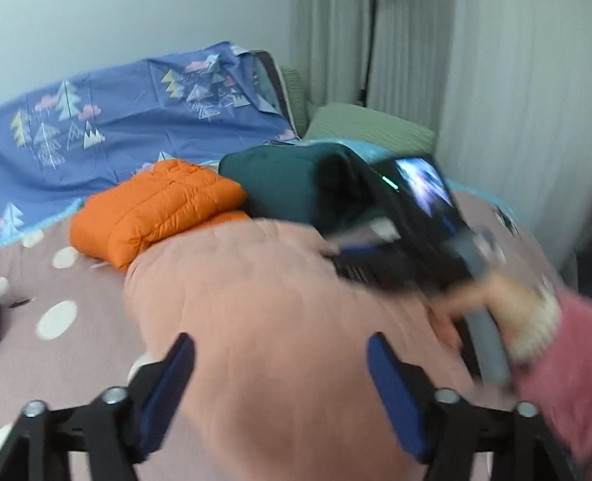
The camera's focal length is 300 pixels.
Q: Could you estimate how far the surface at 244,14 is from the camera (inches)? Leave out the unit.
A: 45.2
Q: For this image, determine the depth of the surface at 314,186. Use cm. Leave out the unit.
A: 41.1
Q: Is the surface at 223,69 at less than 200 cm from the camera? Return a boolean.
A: True
